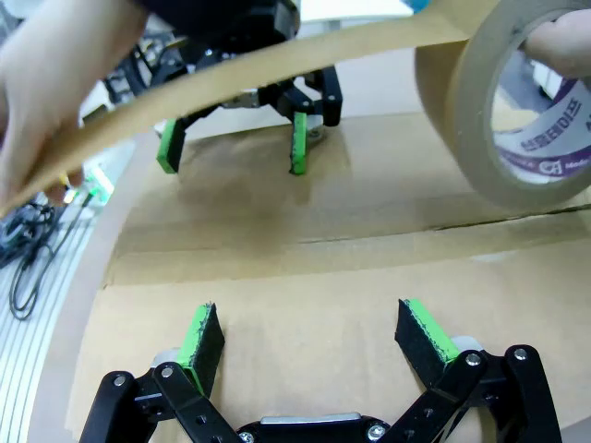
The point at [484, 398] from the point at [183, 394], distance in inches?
3.5
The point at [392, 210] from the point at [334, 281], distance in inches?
2.4
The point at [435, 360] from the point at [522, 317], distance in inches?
2.5
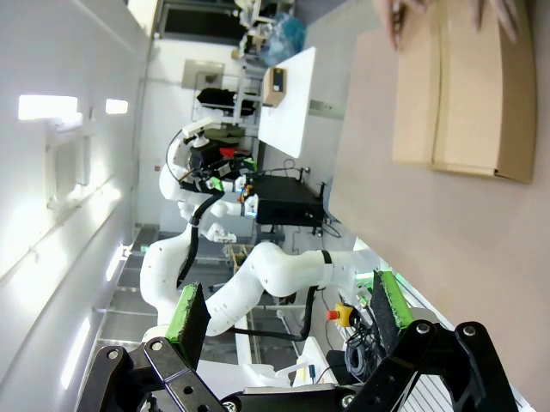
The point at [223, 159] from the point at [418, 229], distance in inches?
18.3
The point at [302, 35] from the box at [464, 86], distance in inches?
162.4
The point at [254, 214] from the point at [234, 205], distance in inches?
8.0
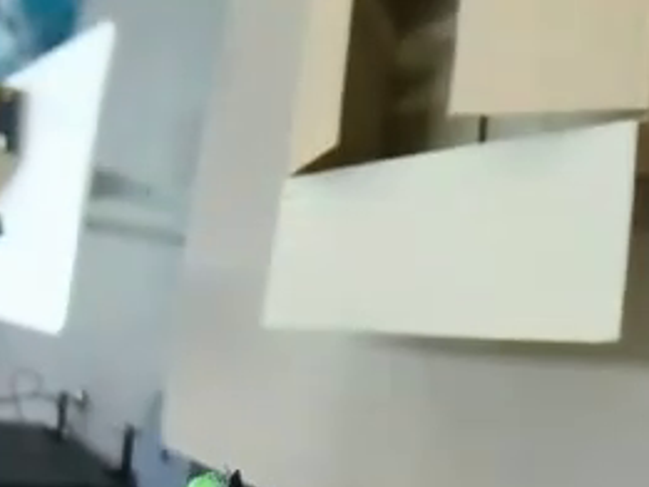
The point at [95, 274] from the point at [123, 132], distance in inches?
22.3
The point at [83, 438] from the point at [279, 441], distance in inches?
106.3
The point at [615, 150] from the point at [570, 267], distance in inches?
2.7
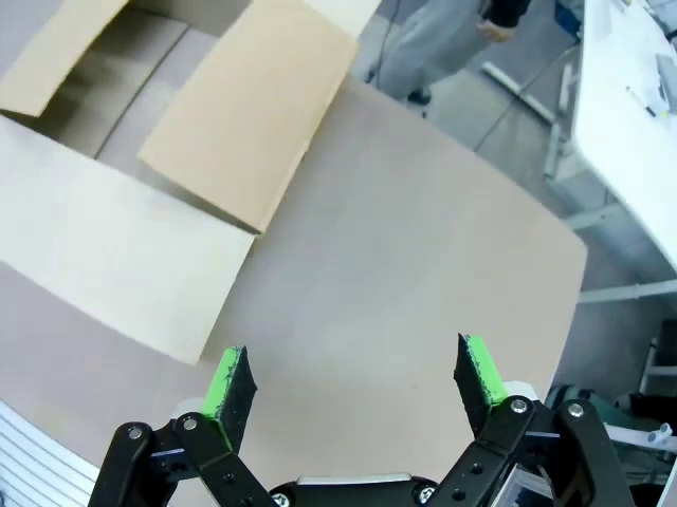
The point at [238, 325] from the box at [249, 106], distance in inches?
9.0
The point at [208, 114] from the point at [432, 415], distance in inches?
16.5
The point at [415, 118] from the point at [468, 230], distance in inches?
6.7
